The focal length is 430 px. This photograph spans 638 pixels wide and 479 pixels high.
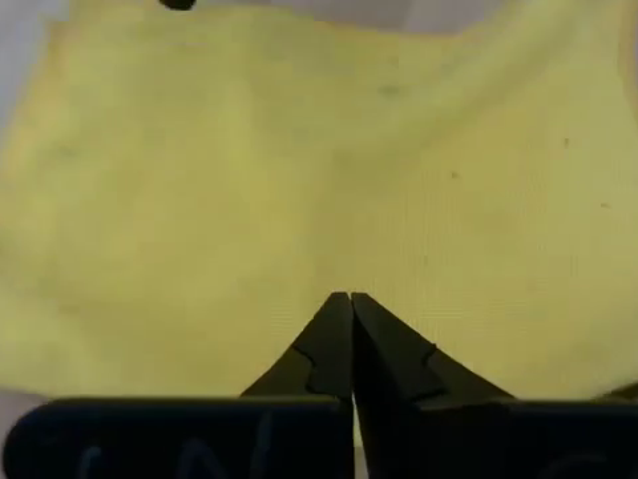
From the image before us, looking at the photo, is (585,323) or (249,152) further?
(249,152)

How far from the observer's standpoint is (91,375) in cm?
15.3

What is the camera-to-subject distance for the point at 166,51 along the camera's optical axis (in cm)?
22.6

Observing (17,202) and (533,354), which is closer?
(533,354)

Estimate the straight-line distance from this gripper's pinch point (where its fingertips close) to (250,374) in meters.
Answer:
0.06

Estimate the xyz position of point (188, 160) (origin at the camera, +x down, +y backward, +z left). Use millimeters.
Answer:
(-36, -193, 59)

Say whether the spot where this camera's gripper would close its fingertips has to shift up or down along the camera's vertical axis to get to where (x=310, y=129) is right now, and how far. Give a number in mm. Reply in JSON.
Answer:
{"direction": "up", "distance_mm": 70}

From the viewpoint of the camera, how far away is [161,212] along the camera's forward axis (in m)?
0.18

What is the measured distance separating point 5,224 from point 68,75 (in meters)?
0.09

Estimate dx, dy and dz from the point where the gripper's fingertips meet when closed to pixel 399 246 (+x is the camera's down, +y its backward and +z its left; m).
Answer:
(-0.017, -0.062, -0.022)

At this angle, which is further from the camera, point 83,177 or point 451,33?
point 451,33

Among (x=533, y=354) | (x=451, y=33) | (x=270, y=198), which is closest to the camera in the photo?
(x=533, y=354)

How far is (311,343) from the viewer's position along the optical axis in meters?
0.07

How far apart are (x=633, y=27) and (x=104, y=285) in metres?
0.28

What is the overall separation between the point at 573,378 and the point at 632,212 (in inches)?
3.02

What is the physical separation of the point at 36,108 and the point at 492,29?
0.24 meters

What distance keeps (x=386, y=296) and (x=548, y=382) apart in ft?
0.21

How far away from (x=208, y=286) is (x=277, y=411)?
140mm

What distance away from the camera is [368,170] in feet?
0.61

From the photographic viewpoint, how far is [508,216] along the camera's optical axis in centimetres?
17.8

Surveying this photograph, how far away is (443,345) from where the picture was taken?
0.504 ft

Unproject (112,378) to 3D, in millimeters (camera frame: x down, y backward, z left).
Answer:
(50, -152, 74)

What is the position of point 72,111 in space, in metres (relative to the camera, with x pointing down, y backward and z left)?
(-0.063, -0.209, 0.121)

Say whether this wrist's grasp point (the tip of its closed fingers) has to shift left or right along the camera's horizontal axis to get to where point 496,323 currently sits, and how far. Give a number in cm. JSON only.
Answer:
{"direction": "right", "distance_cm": 5.6}

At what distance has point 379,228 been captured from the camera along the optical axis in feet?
0.57

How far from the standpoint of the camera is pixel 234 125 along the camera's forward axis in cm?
20.0

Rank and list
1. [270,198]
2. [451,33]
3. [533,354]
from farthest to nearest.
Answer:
[451,33] > [270,198] > [533,354]
